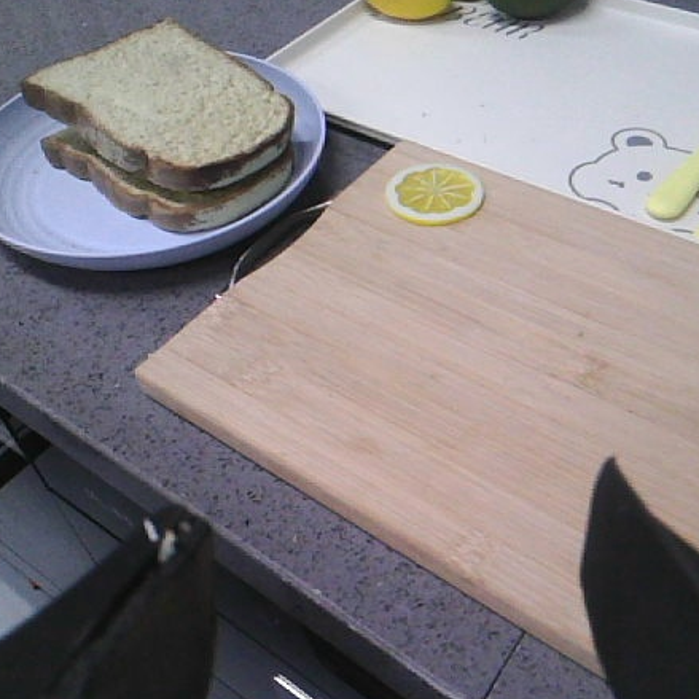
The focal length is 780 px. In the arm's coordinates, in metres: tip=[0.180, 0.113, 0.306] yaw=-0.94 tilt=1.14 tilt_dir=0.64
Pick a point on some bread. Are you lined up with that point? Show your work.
Bread: at (164, 104)
Going straight down, the gripper lands: below the image
Gap right in the image ≈ -0.134 m
Gap up in the image ≈ 0.371 m
Image right, in the arm's axes = (cos(yaw), sin(yaw)) = (cos(-0.94), sin(-0.94)) = (0.590, -0.808)
Image up, in the arm's axes = (-sin(yaw), cos(yaw)) = (0.808, 0.590)
Move = gap right * image right + gap up * image up = -0.134 * (0.590, -0.808) + 0.371 * (0.808, 0.590) = (0.221, 0.327) m
Goal = tip + move = (0.180, 0.113) + (0.221, 0.327) = (0.401, 0.440) m
Length of the move = sqrt(0.221^2 + 0.327^2) = 0.395 m
Lined up (within 0.02 m)? 0.395 >= 0.02, so no
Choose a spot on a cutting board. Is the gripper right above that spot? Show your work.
Cutting board: at (443, 382)
Going straight down, the gripper lands: below the image
Gap right in the image ≈ 0.021 m
Gap up in the image ≈ 0.188 m
Image right, in the arm's axes = (cos(yaw), sin(yaw)) = (cos(-0.94), sin(-0.94)) = (0.590, -0.808)
Image up, in the arm's axes = (-sin(yaw), cos(yaw)) = (0.808, 0.590)
Move = gap right * image right + gap up * image up = 0.021 * (0.590, -0.808) + 0.188 * (0.808, 0.590) = (0.164, 0.094) m
Goal = tip + move = (0.180, 0.113) + (0.164, 0.094) = (0.344, 0.207) m
Length of the move = sqrt(0.164^2 + 0.094^2) = 0.189 m
Lined up (within 0.02 m)? 0.189 >= 0.02, so no
